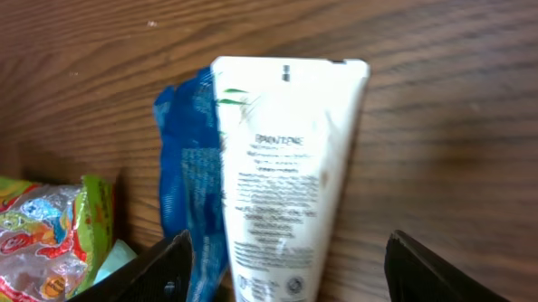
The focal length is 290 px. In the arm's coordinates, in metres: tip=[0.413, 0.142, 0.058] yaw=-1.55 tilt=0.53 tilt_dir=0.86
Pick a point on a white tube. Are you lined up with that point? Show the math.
White tube: at (288, 99)
Going straight down, the gripper lands at: (325, 206)
Gap right in the image ≈ -0.018 m
Gap up in the image ≈ 0.049 m
Image right, in the arm's axes = (cos(yaw), sin(yaw)) = (cos(-1.55), sin(-1.55)) = (0.021, -1.000)
Image up, in the arm's axes = (-sin(yaw), cos(yaw)) = (1.000, 0.021)
Move = gap right * image right + gap up * image up = -0.018 * (0.021, -1.000) + 0.049 * (1.000, 0.021) = (0.049, 0.019) m
Goal = tip + move = (0.413, 0.142) + (0.049, 0.019) = (0.462, 0.161) m
Length of the move = sqrt(0.049^2 + 0.019^2) = 0.053 m
Lined up (within 0.02 m)? 0.053 >= 0.02, so no
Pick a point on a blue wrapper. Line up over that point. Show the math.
Blue wrapper: at (184, 108)
Going straight down, the gripper lands at: (325, 206)
Gap right in the image ≈ -0.081 m
Gap up in the image ≈ 0.046 m
Image right, in the arm's axes = (cos(yaw), sin(yaw)) = (cos(-1.55), sin(-1.55)) = (0.021, -1.000)
Image up, in the arm's axes = (-sin(yaw), cos(yaw)) = (1.000, 0.021)
Move = gap right * image right + gap up * image up = -0.081 * (0.021, -1.000) + 0.046 * (1.000, 0.021) = (0.044, 0.082) m
Goal = tip + move = (0.413, 0.142) + (0.044, 0.082) = (0.457, 0.224) m
Length of the move = sqrt(0.044^2 + 0.082^2) = 0.093 m
Already lined up (within 0.02 m)? 0.093 >= 0.02, so no
